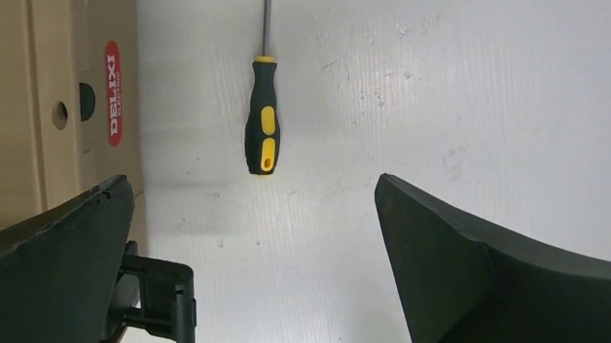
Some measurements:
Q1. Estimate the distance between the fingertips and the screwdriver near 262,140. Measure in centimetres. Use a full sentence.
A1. Measured at the fingertips, my distance to the screwdriver near 262,140 is 19.8 cm.

